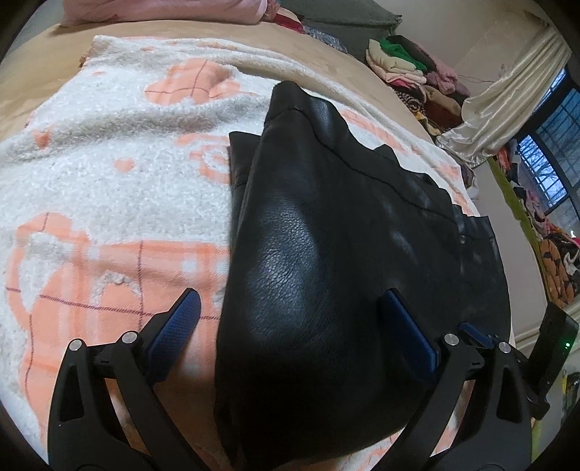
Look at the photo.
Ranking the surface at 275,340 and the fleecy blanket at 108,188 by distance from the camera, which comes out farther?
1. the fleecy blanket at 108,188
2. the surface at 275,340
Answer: 1
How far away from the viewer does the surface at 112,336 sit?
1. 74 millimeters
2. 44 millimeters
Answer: 1
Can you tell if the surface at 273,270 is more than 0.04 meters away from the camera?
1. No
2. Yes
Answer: 2
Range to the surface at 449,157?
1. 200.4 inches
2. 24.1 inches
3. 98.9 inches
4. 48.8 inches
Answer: 2
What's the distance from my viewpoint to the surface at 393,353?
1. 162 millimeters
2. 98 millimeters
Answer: 2
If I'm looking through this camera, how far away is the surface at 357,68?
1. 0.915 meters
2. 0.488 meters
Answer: 1
